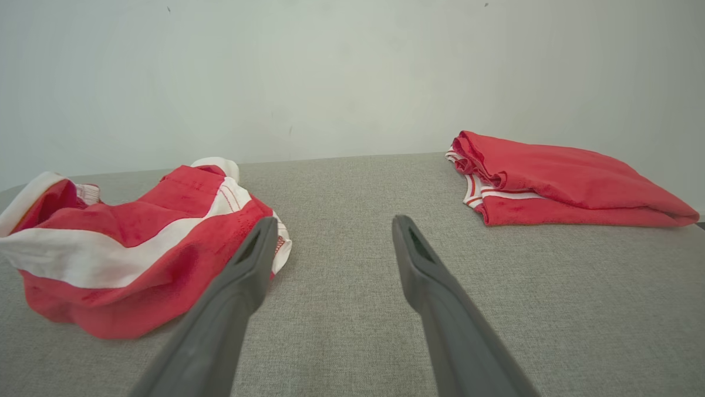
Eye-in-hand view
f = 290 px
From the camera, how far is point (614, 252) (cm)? Maybe 24.0 centimetres.
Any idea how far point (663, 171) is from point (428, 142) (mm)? Estimated: 549 millimetres.
